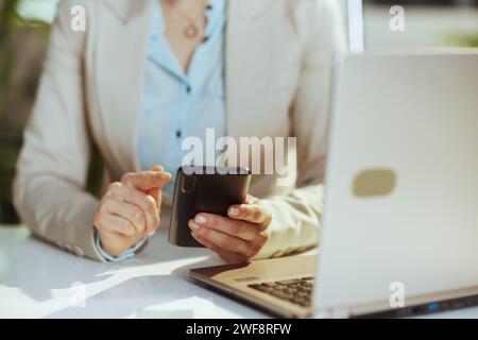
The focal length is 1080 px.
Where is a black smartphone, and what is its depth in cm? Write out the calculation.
Position in the image: (204, 197)
Edges: (169, 228), (244, 168)
Size in pixels = sqrt((244 - 169)^2 + (228 - 168)^2) = 96 px
Physical size ≈ 10.8 cm
Distance = focal length * physical size / size in pixels = 1080 * 10.8 / 96 = 121.5 cm
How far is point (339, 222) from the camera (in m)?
0.969
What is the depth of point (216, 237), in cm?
123.2
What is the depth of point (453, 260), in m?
1.057
